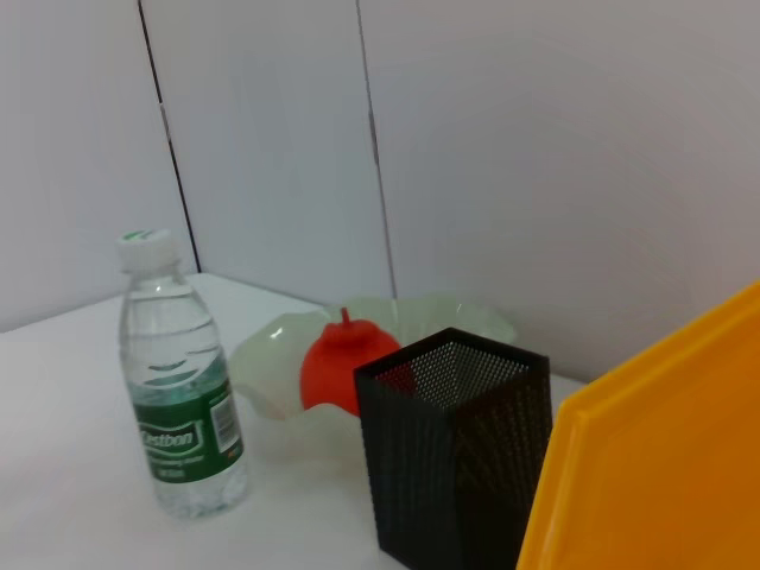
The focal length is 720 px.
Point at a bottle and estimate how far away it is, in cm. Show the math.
Pixel: (172, 355)
Edges: (138, 232), (213, 511)
Apparent size = √((213 - 138)² + (511 - 232)²) = 289 px
Real size ≈ 17.9 cm
Distance from the camera = focal length × real size / apparent size = 720 × 17.9 / 289 = 44.6 cm
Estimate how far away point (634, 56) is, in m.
0.46
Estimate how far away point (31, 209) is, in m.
0.87
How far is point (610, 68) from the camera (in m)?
0.47
